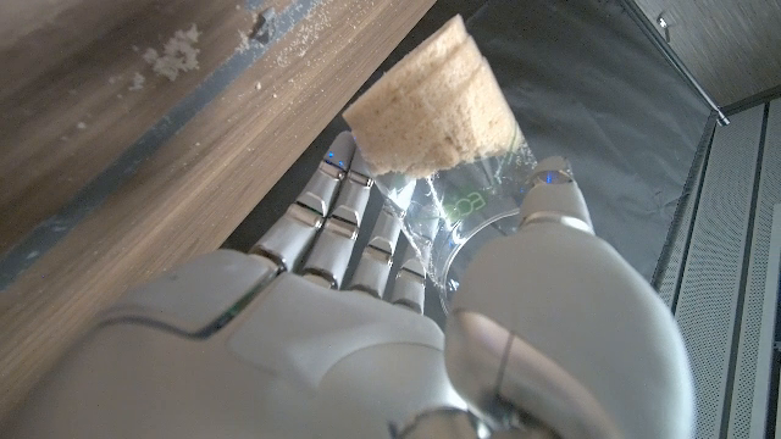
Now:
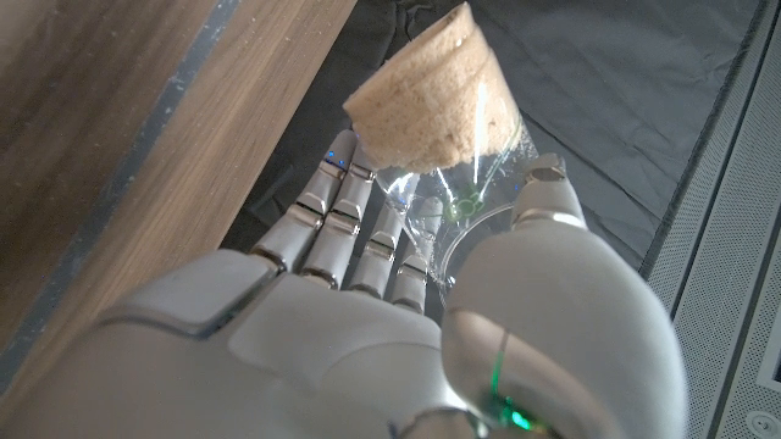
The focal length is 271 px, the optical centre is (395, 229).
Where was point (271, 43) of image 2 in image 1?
[227, 155]
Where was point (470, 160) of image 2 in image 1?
moved
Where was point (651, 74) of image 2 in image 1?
[611, 203]
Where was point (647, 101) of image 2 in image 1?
[609, 227]
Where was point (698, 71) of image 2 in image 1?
[651, 205]
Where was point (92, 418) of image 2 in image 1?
on the gripper
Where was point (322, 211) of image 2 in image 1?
on the gripper
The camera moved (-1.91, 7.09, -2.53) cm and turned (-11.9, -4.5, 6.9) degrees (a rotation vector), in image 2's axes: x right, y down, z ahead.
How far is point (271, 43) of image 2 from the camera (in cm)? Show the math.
In image 1: (227, 155)
Lens distortion: small, but non-square pixels can throw off triangulation
Estimated depth: about 25.3 cm
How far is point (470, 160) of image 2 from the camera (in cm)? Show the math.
In image 1: it moved, so can't triangulate
Estimated depth: about 9.8 cm
